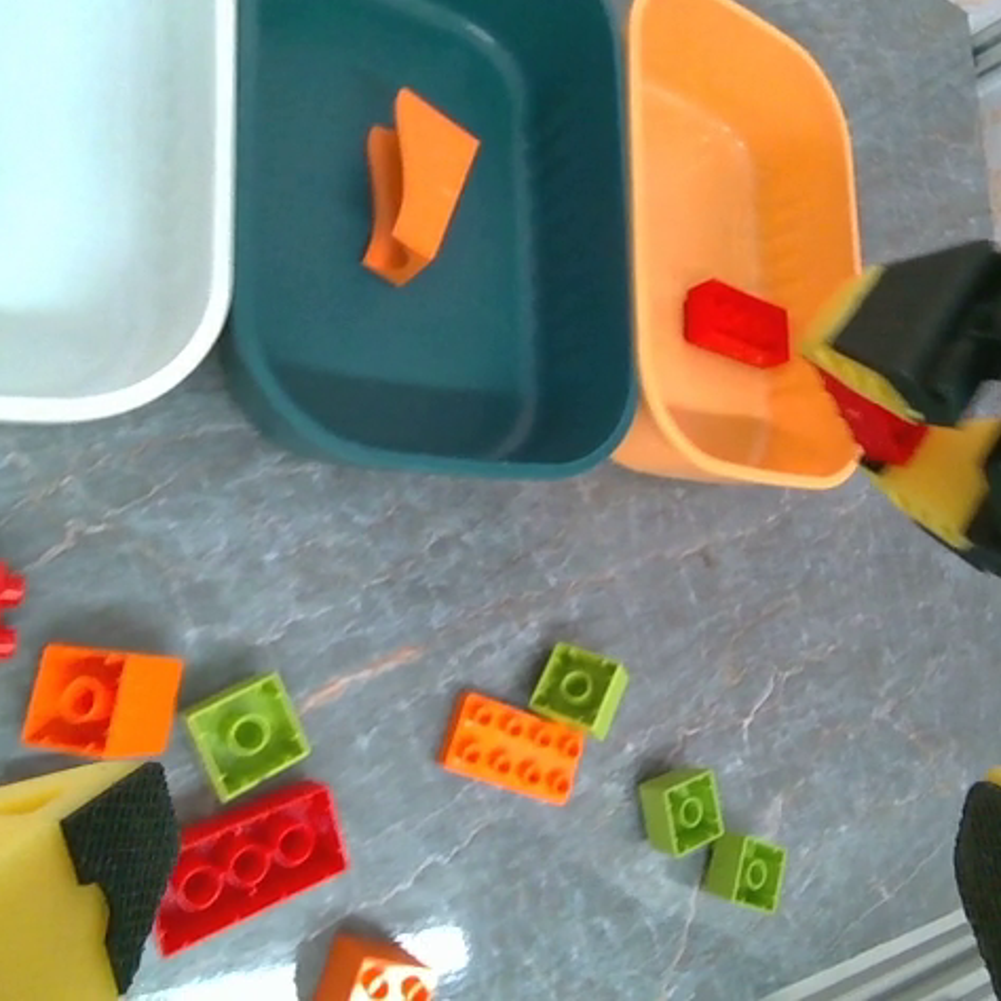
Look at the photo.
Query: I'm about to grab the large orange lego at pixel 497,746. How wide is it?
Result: approximately 3.2 cm
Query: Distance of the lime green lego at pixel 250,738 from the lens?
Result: approximately 28.7 cm
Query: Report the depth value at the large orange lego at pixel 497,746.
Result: approximately 35.1 cm
